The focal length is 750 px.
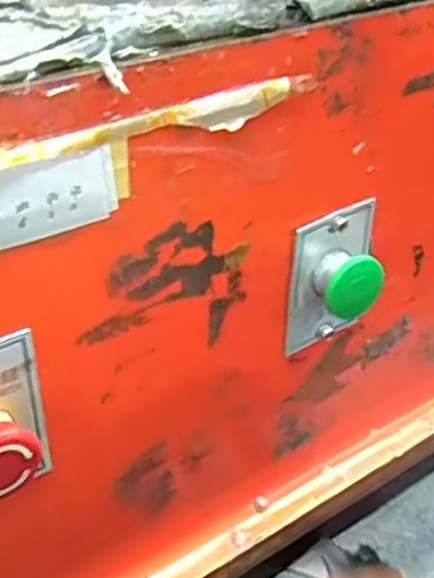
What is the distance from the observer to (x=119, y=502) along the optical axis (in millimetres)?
428

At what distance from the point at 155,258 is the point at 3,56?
4.76 inches

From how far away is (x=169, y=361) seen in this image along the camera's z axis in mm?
400

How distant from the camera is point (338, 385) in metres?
0.517

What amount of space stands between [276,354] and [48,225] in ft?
0.615

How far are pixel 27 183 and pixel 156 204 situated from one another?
6.6 cm

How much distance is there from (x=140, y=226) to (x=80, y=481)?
0.145 metres

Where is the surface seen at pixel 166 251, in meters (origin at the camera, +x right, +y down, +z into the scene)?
(-0.024, -0.018, 0.359)

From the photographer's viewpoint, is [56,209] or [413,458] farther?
[413,458]

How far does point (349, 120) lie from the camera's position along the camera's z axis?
1.273 ft

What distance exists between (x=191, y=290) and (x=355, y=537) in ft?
0.911

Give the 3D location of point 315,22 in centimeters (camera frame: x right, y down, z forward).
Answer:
(4.6, -12.5, 34.5)

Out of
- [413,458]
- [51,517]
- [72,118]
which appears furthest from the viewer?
[413,458]

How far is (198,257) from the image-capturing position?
374 mm

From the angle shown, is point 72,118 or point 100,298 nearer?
point 72,118

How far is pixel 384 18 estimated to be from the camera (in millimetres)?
365

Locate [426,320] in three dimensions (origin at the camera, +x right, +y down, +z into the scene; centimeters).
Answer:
(14.8, 2.2, 53.7)

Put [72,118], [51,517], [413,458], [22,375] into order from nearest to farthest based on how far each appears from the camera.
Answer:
[72,118] < [22,375] < [51,517] < [413,458]

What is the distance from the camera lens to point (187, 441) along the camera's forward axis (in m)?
0.446

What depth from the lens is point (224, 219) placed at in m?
0.372

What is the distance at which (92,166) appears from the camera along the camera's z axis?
308 mm

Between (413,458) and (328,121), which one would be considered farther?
(413,458)

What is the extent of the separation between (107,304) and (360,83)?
6.67 inches
